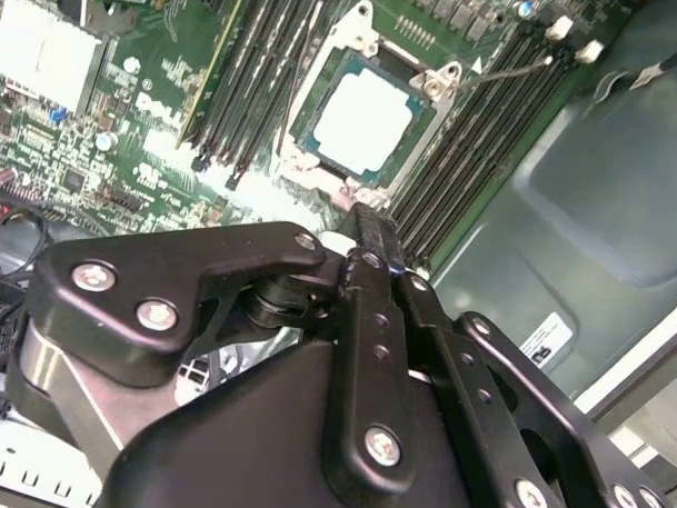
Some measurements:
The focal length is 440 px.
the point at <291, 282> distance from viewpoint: 4 in
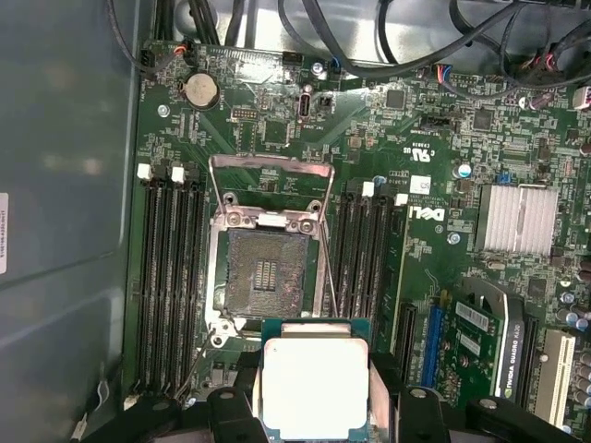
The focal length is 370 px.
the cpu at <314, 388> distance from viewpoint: 6 in
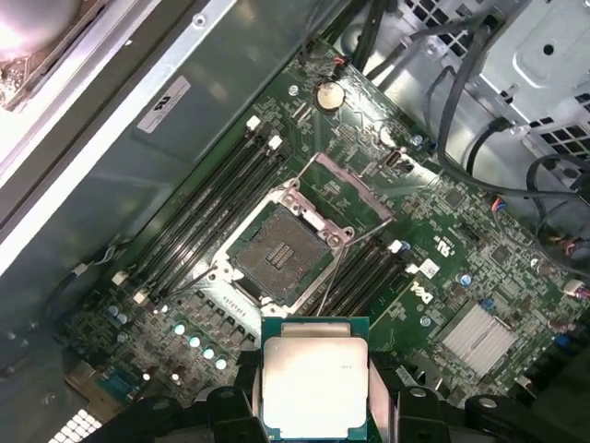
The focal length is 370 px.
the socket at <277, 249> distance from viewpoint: 11 in
